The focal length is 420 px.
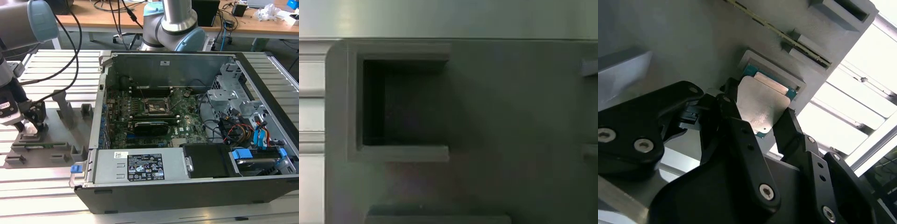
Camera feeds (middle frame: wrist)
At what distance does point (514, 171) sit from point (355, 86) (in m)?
0.079

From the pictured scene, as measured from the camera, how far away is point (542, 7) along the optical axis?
18.4 centimetres

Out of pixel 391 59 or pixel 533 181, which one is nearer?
pixel 391 59

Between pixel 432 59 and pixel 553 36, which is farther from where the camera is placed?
pixel 553 36

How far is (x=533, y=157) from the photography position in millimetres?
176

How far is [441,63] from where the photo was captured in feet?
0.472

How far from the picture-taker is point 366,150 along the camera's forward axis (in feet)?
0.430

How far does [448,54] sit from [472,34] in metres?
0.048

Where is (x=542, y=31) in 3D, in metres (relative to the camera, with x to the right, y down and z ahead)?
(0.040, -0.034, 0.183)

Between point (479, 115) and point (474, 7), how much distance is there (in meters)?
0.047

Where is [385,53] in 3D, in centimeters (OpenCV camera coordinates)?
(-2.0, -1.9, 13.4)

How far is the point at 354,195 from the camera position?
168mm

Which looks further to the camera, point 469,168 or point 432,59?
point 469,168

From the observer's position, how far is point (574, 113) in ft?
0.585

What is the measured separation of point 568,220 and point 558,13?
8.9cm

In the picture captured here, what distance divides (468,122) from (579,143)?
48 millimetres

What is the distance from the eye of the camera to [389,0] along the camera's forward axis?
0.177 m

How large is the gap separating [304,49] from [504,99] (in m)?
0.087

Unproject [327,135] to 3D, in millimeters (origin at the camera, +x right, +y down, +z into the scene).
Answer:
(-50, 10, 169)

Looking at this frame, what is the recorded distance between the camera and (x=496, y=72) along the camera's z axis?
0.576ft

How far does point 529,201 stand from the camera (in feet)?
0.576
